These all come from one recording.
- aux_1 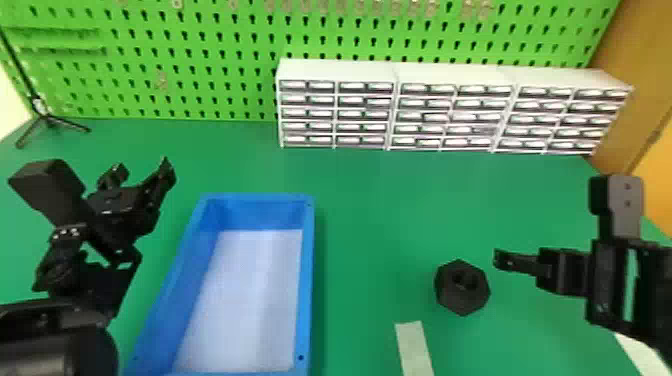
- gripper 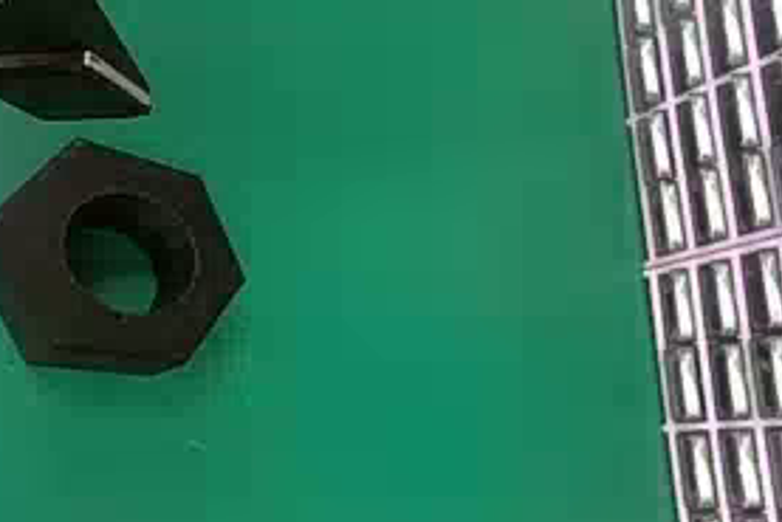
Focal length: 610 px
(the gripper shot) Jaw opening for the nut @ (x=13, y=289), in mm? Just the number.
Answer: 88
